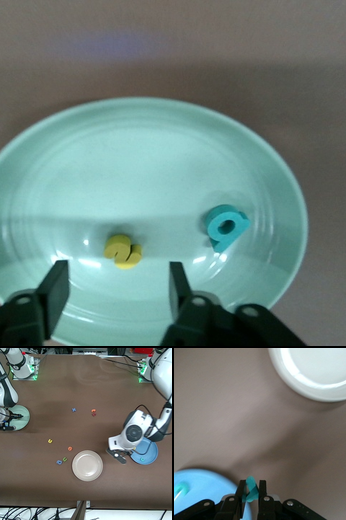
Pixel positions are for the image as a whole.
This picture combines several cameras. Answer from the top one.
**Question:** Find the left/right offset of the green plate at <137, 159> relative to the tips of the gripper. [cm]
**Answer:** right by 1.0 centimetres

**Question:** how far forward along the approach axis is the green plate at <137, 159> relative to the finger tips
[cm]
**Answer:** approx. 0.6 centimetres

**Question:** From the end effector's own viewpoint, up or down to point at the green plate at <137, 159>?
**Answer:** up

